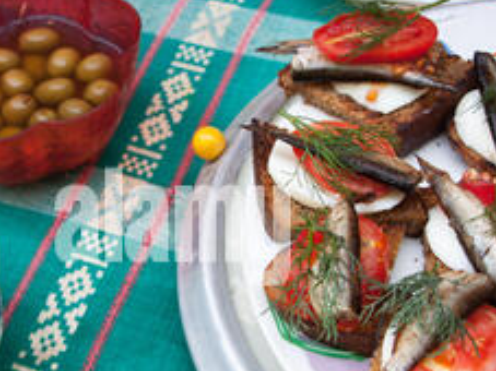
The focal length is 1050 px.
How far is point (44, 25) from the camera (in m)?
0.566
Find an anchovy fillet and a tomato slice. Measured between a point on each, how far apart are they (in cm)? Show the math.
Anchovy fillet: at (348, 70), depth: about 50.5 cm
Tomato slice: at (368, 27), depth: about 51.0 cm
Difference in the image plane: about 2.4 cm
Depth difference = 51.0 - 50.5 = 0.5 cm
Total distance = sqrt(difference in the image plane^2 + depth difference^2) = sqrt(2.4^2 + 0.5^2) = 2.5 cm
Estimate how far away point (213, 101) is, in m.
0.567
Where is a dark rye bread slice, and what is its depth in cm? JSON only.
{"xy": [405, 116], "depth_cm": 50.0}
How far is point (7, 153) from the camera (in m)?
0.495
